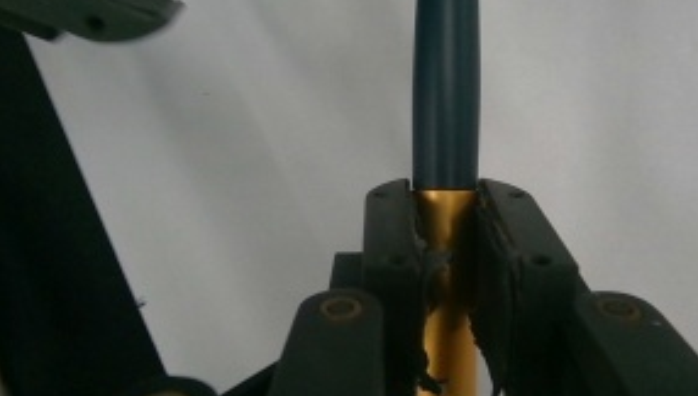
<question>how far apart the surface at (123,319) and the surface at (613,287)
Measure in centimetres. Number only.</question>
<answer>17.2</answer>
<question>What's the straight distance from the brush at (445,94) over to the surface at (79,45) in centimetres? Number only.</question>
<answer>17.6</answer>
<question>Which one's further back, the surface at (613,287) or the brush at (445,94)?</question>
<answer>surface at (613,287)</answer>
<question>I want to know how far the surface at (123,319) is from the camera. Measure in centimetres. Number only.</question>
<answer>20.4</answer>
